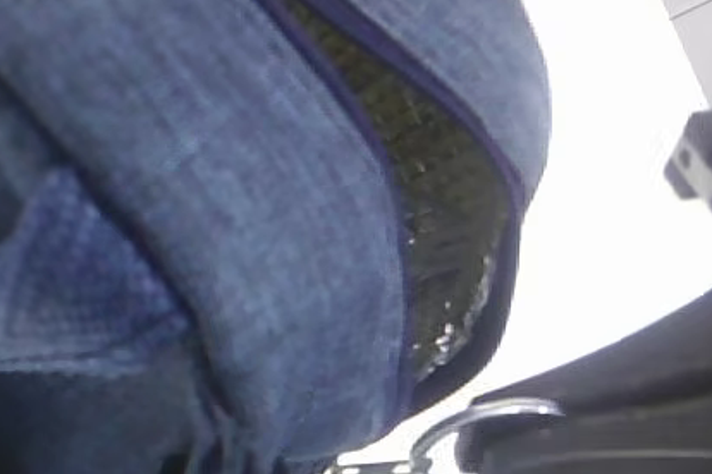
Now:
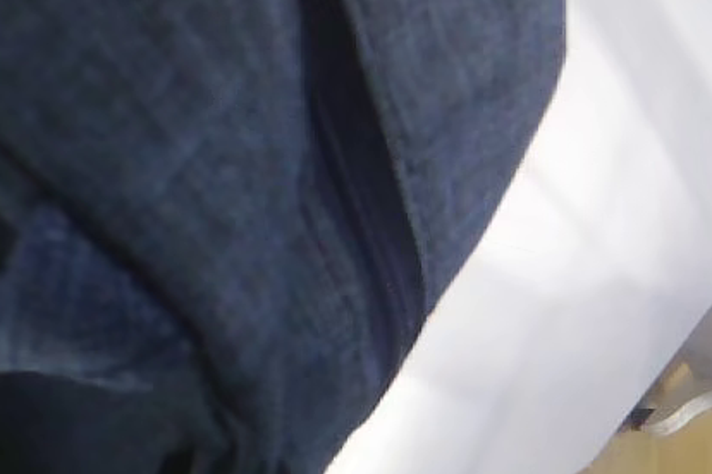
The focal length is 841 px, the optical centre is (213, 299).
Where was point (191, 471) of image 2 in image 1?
on the gripper
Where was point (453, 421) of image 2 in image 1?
out of view
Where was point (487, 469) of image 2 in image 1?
out of view
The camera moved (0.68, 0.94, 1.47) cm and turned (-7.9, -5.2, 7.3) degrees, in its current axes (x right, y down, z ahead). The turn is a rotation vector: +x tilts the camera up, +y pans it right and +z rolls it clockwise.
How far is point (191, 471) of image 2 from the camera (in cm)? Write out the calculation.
Match in image 1: it moves with the camera, so can't triangulate
Estimated depth ≈ 10.8 cm
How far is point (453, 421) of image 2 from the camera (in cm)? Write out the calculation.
Match in image 1: out of view, so can't triangulate
Estimated depth ≈ 28.3 cm
